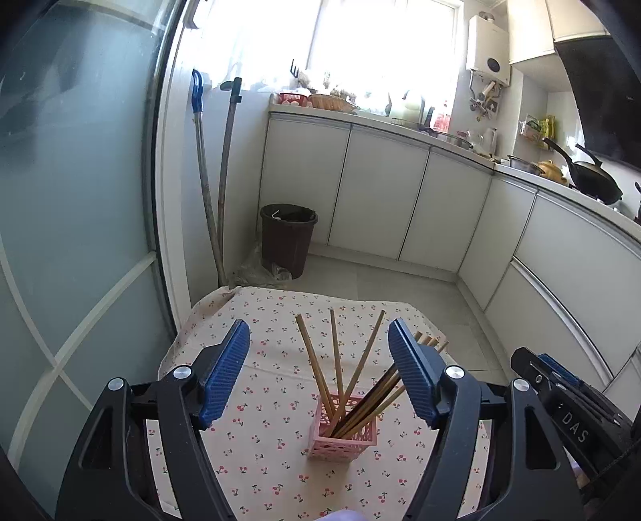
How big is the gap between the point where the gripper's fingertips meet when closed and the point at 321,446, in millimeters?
231

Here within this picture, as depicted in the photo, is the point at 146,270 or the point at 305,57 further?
the point at 305,57

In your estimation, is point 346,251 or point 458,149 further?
point 346,251

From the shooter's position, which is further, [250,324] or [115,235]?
[250,324]

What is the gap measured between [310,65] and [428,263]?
1.60 metres

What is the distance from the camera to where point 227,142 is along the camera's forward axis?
546 millimetres

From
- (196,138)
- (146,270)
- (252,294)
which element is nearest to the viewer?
(146,270)

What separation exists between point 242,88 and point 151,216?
0.65 meters

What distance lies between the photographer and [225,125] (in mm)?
664

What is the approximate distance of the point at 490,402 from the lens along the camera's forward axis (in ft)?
0.20

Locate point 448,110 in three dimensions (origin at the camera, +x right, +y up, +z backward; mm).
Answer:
(922, 1086, -1354)

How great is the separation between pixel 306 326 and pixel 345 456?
302 millimetres

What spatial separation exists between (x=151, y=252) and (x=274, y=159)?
93.2 cm

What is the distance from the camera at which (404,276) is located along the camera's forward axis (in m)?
1.36

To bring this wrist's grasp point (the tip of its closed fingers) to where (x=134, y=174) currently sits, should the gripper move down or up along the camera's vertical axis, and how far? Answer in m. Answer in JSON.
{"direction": "up", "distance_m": 0.160}

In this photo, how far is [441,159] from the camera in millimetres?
1045

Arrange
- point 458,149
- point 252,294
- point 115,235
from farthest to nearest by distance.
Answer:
point 458,149, point 252,294, point 115,235

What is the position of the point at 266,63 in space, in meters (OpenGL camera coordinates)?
(-0.228, 0.839, -0.775)

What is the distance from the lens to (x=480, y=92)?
117.6 cm

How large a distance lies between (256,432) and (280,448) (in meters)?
0.04

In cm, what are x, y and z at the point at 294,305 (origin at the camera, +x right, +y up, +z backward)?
(-6.3, -10.6, -58.2)

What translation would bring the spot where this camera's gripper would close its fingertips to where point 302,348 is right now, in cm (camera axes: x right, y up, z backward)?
(-3.6, -13.7, -33.6)

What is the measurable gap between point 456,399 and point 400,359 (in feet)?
0.13

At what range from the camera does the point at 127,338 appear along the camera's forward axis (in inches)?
11.19

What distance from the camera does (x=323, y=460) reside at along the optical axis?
0.908 ft

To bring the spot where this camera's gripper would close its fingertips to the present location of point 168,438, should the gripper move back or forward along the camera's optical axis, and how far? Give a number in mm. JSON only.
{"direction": "back", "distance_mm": 85}

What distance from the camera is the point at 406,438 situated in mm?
319
